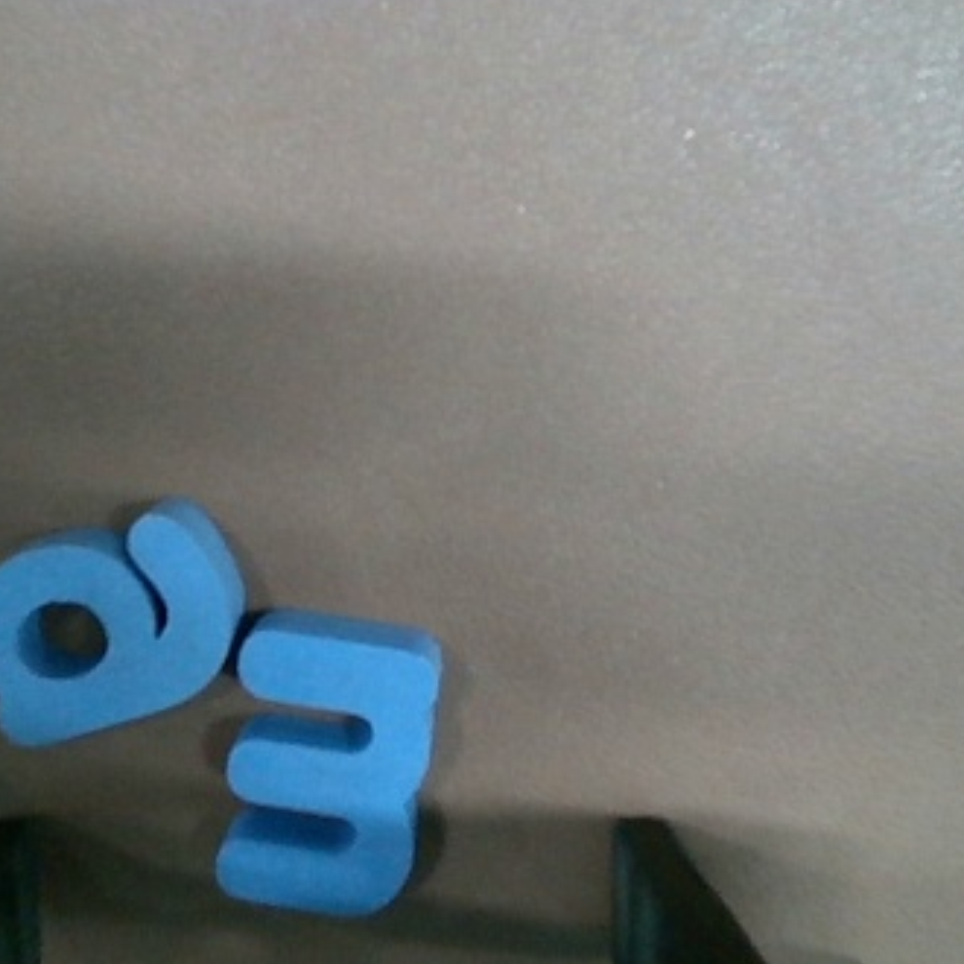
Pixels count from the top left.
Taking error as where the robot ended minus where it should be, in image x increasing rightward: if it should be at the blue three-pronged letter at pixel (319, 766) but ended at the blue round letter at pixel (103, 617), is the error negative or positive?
Negative.
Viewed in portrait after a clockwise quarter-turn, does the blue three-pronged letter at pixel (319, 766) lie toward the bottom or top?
Top.
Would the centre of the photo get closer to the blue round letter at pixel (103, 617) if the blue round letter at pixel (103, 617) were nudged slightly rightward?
Yes.
